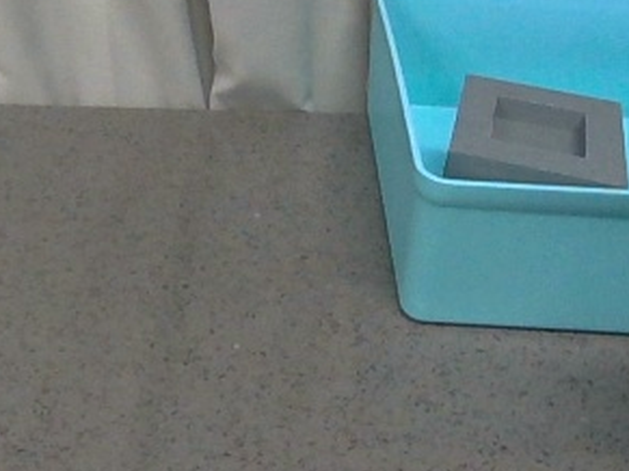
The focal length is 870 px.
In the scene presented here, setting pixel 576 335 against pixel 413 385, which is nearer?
pixel 413 385

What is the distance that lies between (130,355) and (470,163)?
203 mm

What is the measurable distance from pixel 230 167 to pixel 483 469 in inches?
10.29

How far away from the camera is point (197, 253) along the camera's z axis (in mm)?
509

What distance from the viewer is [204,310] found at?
18.69 inches

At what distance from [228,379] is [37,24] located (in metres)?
0.31

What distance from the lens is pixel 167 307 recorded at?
473 mm

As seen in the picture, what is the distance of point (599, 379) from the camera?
467mm

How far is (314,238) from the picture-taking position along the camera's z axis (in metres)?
0.53

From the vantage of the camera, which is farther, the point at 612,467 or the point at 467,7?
the point at 467,7

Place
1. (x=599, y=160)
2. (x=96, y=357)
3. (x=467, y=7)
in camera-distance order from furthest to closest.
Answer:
(x=467, y=7)
(x=599, y=160)
(x=96, y=357)

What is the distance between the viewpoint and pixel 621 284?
461 millimetres

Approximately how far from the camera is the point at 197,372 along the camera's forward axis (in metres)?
0.44

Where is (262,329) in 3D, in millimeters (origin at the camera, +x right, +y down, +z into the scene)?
(-29, 49, 468)

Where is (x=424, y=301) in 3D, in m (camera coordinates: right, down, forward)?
(0.057, 0.034, 0.470)

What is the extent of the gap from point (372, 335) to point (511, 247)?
8.7cm

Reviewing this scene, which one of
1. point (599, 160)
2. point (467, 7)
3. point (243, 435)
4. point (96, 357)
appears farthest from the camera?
point (467, 7)

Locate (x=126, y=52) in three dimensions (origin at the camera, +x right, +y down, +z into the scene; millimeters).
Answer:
(-136, -132, 605)

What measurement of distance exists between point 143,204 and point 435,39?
0.24 metres

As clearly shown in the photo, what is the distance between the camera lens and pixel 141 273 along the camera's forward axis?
49.3 cm

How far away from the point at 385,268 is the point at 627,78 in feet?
0.88

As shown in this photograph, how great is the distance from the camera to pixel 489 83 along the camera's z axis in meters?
0.53

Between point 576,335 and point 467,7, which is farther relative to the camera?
point 467,7
